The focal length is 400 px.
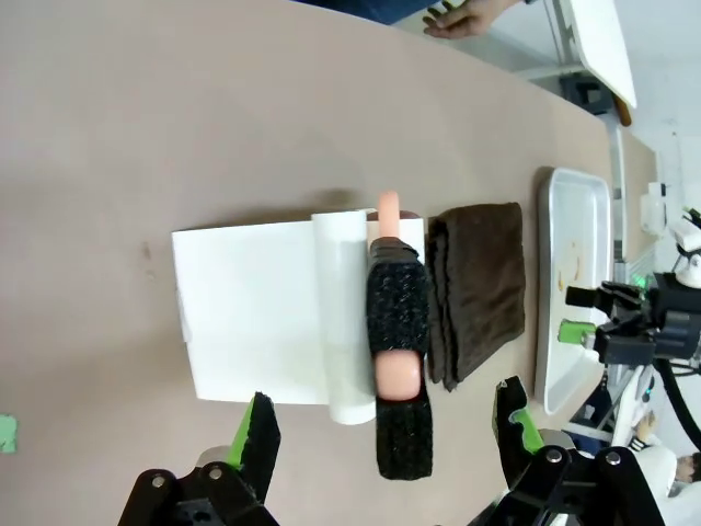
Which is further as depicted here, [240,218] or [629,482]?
[240,218]

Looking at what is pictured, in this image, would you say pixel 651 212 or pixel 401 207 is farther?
pixel 651 212

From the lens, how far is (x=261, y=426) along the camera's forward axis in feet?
0.381

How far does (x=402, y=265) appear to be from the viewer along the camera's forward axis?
12.2 cm

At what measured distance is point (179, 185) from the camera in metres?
0.210

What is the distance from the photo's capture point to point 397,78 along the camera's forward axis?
308 millimetres

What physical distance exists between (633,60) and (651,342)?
3.686m

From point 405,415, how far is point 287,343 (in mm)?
96

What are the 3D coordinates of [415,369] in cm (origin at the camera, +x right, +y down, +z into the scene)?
(2.1, 3.3, 12.7)

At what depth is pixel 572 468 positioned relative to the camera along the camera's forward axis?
8.3cm

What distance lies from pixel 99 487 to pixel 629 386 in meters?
2.228

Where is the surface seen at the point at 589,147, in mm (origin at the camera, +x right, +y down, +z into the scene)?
(447, -227, 627)

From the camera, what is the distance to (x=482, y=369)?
1.389ft

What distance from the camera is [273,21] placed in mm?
233

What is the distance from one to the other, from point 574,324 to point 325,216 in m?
0.305

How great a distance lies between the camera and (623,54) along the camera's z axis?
94.0 cm

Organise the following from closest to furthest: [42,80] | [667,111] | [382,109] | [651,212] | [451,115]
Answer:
[42,80], [382,109], [451,115], [651,212], [667,111]

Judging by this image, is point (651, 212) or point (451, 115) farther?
point (651, 212)

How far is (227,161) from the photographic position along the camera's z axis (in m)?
0.227

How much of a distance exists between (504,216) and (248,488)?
0.393 m

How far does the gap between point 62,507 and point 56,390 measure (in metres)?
0.082

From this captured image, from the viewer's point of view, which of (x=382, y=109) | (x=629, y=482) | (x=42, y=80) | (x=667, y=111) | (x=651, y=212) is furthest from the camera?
(x=667, y=111)

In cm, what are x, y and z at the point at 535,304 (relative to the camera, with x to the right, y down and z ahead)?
(24.8, 4.7, 49.5)
